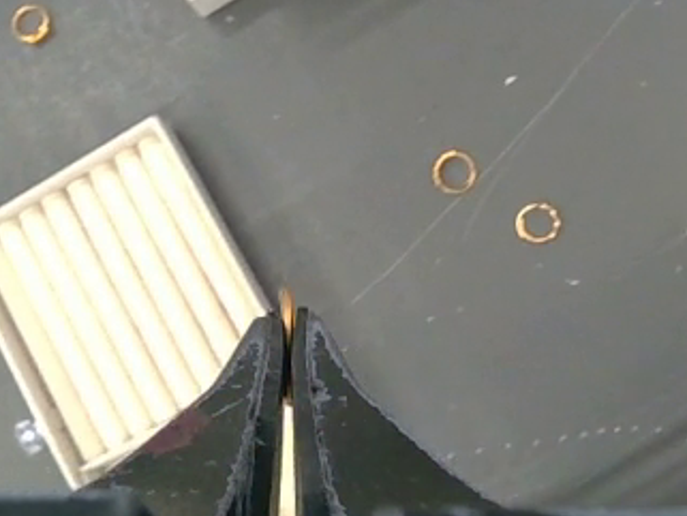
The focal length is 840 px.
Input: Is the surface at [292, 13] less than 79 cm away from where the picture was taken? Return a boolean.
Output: True
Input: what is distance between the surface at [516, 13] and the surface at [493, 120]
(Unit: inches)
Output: 2.4 in.
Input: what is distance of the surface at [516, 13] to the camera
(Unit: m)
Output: 0.458 m.
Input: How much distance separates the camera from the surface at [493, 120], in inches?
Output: 17.9 in.
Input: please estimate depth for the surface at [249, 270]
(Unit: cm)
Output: 44.8 cm.
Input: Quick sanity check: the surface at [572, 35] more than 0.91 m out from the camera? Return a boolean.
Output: False
